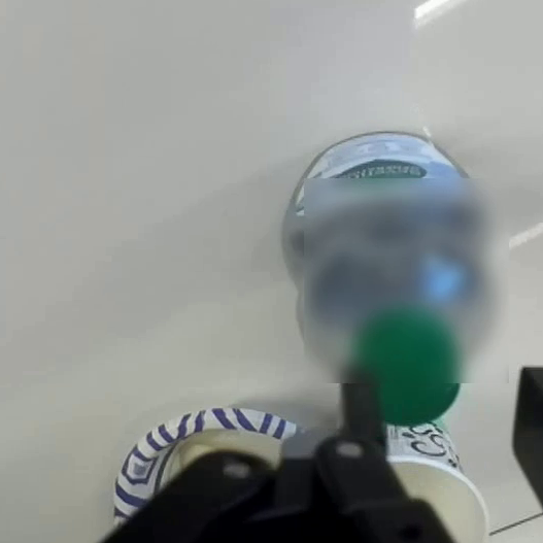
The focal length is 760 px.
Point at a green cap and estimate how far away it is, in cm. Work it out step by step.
Pixel: (406, 349)
Edge pixels: (384, 312), (438, 416)
Size in pixels = √((438 - 384)² + (416 - 312)²) = 117 px
Actual size ≈ 3.3 cm
Distance = focal length × actual size / size in pixels = 760 × 3.3 / 117 = 21.4 cm
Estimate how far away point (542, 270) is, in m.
0.42
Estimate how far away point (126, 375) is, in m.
0.46
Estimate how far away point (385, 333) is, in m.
0.20
